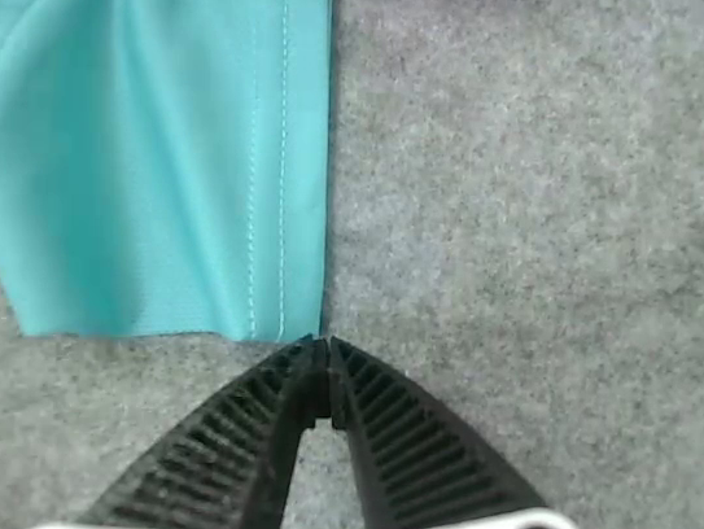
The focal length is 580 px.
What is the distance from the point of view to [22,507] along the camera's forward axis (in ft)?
0.549

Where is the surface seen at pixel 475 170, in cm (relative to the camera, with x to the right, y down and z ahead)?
(3.6, -2.8, 17.2)

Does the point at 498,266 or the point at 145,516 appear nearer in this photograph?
the point at 145,516

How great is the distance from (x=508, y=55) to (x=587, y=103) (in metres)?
0.027

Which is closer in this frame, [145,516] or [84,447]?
[145,516]

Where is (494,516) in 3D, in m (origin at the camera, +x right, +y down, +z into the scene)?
(0.019, 0.034, 0.078)

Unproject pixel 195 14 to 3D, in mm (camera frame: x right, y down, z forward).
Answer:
(-44, -70, 168)

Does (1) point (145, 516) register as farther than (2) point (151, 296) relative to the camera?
No

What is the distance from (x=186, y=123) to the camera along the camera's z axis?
16.4 cm

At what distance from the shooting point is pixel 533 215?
0.563ft

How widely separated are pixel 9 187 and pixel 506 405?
0.146 m

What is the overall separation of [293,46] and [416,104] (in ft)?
0.128

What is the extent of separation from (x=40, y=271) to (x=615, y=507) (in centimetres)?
16.9

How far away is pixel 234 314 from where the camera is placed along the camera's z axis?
0.521 feet

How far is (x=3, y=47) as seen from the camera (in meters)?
0.156

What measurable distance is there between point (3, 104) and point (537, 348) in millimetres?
158

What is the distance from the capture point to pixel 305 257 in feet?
0.540

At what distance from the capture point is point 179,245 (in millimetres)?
167

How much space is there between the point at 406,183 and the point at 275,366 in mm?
73

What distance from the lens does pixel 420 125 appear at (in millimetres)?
173

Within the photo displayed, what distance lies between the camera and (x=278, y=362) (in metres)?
0.126
